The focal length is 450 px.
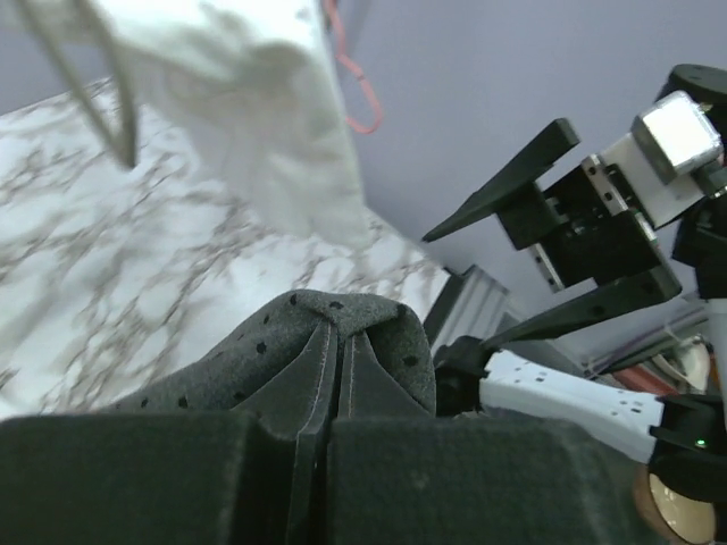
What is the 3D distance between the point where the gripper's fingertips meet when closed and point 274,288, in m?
0.557

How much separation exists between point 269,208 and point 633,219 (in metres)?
0.341

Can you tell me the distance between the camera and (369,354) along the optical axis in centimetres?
11.1

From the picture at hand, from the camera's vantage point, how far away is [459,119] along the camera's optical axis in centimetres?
71.0

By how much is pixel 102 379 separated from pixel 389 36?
24.75 inches

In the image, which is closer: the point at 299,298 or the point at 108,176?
the point at 299,298

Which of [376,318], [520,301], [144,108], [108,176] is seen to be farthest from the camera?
[520,301]

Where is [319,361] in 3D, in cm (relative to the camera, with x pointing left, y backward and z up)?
(1.1, -10.6, -2.0)

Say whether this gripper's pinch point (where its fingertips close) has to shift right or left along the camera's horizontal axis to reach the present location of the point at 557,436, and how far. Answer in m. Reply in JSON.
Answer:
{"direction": "right", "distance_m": 0.021}

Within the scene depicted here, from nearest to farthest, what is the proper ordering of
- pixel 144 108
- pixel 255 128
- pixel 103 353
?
pixel 255 128 < pixel 103 353 < pixel 144 108

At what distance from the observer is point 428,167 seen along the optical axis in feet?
2.598

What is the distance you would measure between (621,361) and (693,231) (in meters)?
0.564

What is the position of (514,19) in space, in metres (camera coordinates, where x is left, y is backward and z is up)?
(-0.198, -0.590, 0.346)

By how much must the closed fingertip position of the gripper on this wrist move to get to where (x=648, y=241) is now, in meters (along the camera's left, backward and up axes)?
(-0.181, -0.124, 0.042)

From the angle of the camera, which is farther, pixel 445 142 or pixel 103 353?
pixel 445 142

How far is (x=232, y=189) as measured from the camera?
527mm

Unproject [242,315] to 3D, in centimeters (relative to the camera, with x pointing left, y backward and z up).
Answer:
(18.0, -64.5, -5.4)

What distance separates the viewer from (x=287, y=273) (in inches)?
28.10

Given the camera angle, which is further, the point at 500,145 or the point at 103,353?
the point at 500,145

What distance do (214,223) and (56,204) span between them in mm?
214

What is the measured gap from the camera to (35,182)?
0.629 m

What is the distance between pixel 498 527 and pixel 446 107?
0.748 m

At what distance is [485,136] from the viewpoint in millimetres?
706

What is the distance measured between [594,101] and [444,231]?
1.388 ft

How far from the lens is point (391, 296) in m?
0.770

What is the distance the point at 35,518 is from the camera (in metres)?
0.030

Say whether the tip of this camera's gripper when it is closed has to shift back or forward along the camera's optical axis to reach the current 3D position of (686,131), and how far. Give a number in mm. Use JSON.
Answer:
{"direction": "forward", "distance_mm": 87}
